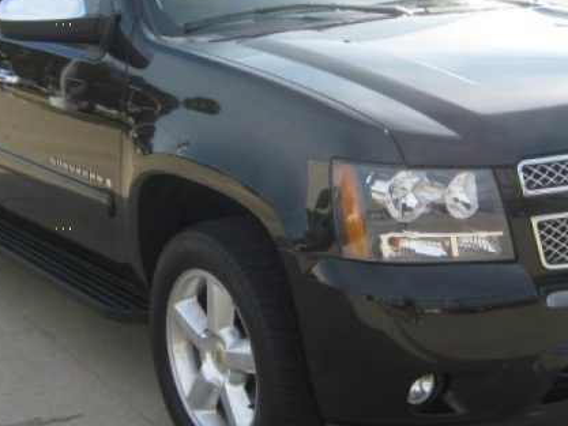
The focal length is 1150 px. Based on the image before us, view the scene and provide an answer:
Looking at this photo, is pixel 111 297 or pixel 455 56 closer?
pixel 455 56

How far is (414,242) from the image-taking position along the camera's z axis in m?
3.02

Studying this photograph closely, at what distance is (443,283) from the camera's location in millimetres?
2969

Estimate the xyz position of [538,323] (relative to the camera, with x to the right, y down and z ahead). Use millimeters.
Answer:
(658, 285, 2966)

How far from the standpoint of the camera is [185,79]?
365 centimetres

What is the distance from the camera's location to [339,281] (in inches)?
120

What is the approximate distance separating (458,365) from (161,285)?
115 cm

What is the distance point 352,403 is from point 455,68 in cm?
106

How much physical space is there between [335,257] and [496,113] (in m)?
0.59

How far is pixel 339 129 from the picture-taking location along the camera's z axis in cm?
310

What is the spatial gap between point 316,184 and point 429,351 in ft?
1.78

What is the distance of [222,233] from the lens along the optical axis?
11.3ft

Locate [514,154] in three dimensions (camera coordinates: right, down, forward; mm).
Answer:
(609, -155, 3024)

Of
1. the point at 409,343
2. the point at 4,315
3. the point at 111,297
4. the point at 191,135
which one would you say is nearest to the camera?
the point at 409,343

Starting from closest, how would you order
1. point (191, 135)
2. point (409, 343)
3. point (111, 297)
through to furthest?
point (409, 343)
point (191, 135)
point (111, 297)

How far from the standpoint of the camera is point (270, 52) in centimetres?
366

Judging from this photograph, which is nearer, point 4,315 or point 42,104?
point 42,104

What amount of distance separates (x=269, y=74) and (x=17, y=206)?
191cm

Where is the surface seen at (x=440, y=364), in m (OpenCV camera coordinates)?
(0.41, 0.39, 2.99)

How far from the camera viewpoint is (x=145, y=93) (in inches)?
150

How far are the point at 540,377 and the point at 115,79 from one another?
1.82 meters

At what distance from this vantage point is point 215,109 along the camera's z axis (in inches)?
138

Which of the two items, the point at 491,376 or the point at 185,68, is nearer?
the point at 491,376
